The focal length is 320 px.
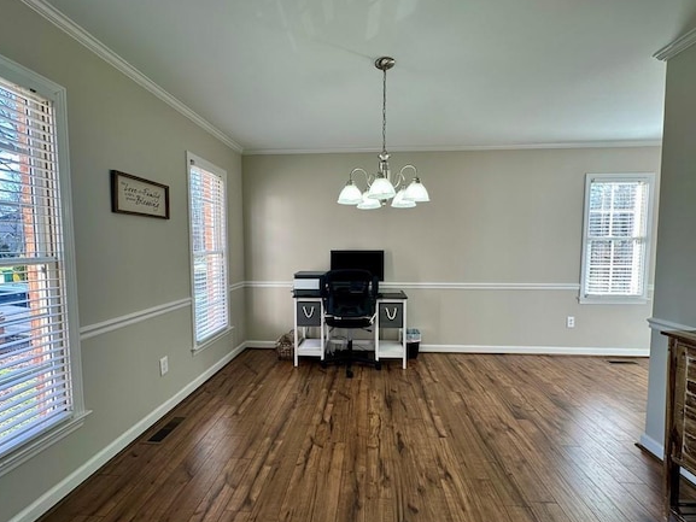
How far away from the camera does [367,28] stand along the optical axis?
1.73 m

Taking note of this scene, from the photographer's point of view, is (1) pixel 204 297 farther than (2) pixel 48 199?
Yes

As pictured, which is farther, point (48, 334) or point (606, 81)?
point (606, 81)

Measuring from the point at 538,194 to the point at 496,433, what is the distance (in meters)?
2.81

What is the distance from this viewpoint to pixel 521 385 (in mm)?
3067

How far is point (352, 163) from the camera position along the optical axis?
3941mm

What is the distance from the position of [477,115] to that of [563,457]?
8.98ft

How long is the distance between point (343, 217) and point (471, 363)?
2.27m

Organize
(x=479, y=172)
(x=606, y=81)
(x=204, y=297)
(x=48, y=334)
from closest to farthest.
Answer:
(x=48, y=334) < (x=606, y=81) < (x=204, y=297) < (x=479, y=172)

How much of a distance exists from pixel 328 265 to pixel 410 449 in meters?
2.38

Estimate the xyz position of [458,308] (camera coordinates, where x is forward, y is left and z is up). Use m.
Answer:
(3.96, -1.37, -0.59)

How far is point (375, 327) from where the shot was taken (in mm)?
3589

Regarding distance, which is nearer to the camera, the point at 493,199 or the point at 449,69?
the point at 449,69

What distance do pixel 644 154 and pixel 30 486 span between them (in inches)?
231

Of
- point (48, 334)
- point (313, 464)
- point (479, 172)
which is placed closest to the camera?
point (48, 334)

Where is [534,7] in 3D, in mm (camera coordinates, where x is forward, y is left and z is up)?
(1589, -917, 1241)

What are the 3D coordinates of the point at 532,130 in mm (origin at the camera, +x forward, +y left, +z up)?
(3350, -1919, 1352)

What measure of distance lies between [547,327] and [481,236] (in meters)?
1.37

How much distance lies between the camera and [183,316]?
9.18 feet

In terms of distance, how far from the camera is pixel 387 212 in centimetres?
393

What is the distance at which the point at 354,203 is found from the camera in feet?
8.38

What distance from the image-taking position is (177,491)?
5.70ft

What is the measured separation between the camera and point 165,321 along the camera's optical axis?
2.56 metres
